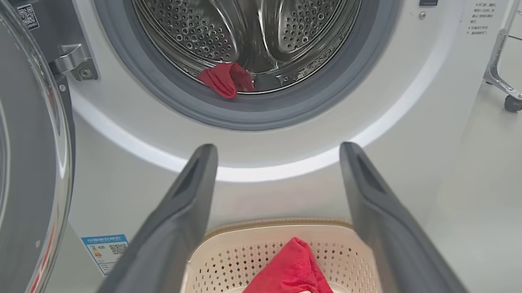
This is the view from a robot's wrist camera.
camera proximity the basket vs the cloth seen at 226,76: cloth
direct distance the basket seen at 232,255–the blue sticker seen at 104,246 (mm): 202
the cloth seen at 226,76_width (mm): 55
the blue sticker depth (mm): 484
